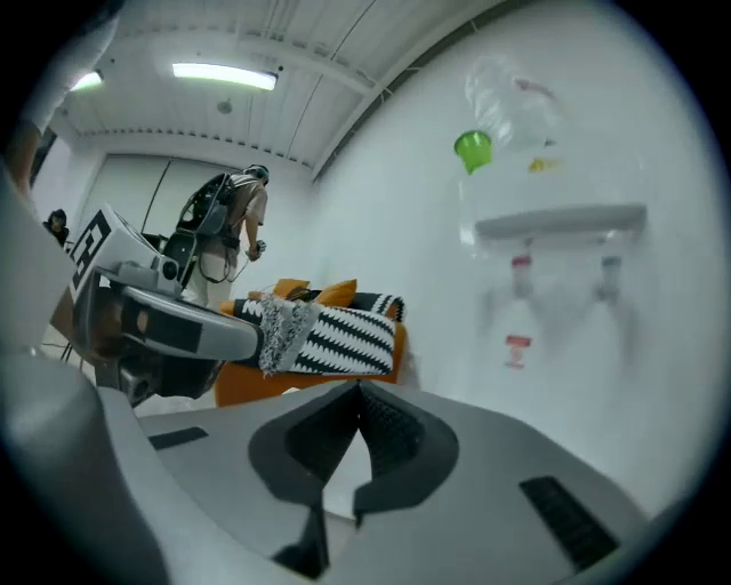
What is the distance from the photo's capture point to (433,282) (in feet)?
2.093

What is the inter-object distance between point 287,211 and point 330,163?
3.406ft

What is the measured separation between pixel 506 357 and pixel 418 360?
476mm

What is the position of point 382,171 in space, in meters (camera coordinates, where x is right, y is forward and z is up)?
(0.123, 1.081, 0.870)

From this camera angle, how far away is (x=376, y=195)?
108.6 cm

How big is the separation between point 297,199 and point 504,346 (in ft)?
10.283

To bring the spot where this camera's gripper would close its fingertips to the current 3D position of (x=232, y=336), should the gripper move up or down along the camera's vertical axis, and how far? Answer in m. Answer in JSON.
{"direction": "up", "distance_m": 0.027}

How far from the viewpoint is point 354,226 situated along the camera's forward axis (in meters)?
1.271

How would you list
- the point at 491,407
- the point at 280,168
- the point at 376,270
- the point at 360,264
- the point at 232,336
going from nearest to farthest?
the point at 232,336, the point at 491,407, the point at 376,270, the point at 360,264, the point at 280,168

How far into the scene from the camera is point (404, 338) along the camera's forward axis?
70.1cm

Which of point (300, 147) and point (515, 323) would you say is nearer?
point (515, 323)

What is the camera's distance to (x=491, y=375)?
20.2 cm

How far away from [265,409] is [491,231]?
1.032 ft

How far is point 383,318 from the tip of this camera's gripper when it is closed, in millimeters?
523

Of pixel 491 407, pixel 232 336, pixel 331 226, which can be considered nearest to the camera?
pixel 232 336

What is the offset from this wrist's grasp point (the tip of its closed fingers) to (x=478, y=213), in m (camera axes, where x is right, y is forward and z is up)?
(0.177, 0.113, 0.174)

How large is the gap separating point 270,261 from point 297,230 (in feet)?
2.127

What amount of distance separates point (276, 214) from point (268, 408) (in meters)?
2.928

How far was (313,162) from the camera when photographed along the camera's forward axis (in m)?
2.506

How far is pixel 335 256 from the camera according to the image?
1.479 meters

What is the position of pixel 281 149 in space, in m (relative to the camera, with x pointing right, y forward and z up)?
(-1.367, 2.182, 2.379)

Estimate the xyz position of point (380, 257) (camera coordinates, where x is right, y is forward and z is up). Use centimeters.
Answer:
(8.9, 94.2, 20.0)

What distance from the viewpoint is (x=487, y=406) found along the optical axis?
0.195 metres

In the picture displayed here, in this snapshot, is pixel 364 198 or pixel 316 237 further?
pixel 316 237

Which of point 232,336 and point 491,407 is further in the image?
point 491,407

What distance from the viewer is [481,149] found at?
206mm

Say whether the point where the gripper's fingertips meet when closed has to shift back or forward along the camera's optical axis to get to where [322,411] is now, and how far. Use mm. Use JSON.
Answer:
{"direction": "back", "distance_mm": 32}
